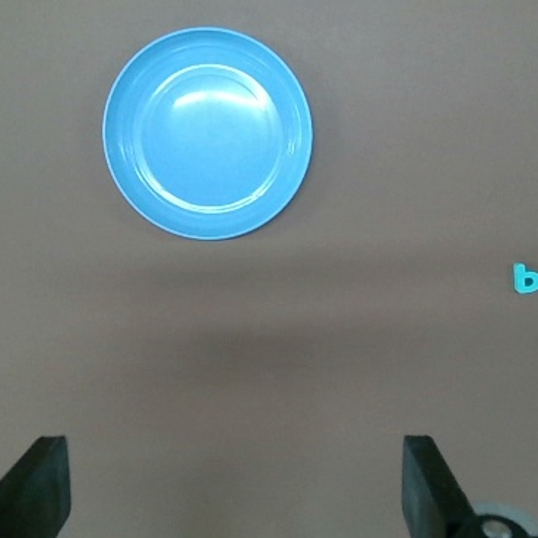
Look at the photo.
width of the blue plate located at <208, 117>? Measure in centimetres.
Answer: Approximately 19.7 centimetres.
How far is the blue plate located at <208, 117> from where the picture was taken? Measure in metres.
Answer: Approximately 0.549 metres.
